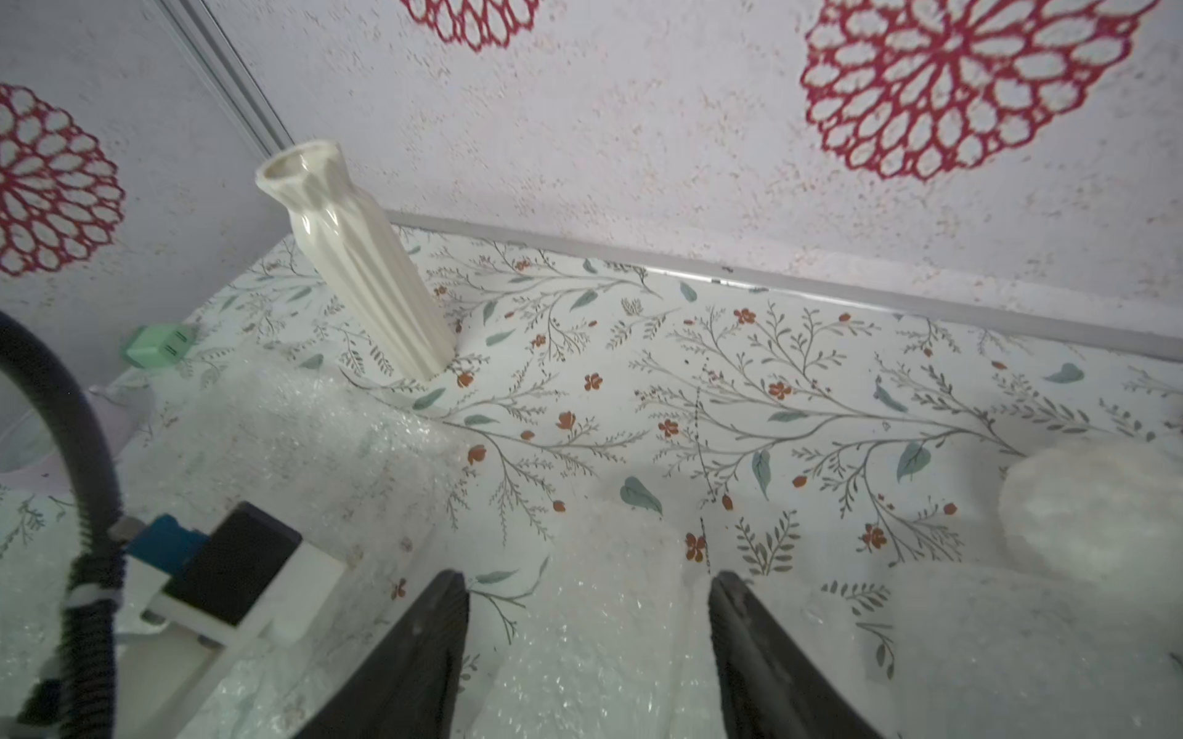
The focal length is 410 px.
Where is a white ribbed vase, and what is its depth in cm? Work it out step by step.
Position in the image: (347, 237)
Edges: (327, 284), (397, 237)
Size in pixels = sqrt((397 - 327)**2 + (284 - 237)**2) = 84 px
Actual size ~ 5.7 cm
Depth = focal length * actual size / size in pixels = 410 * 5.7 / 84 = 27.8 cm
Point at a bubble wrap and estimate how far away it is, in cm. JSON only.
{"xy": [1020, 658], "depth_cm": 17.1}
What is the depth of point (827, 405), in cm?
30.9
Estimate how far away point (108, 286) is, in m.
0.47
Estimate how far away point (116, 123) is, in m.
0.45
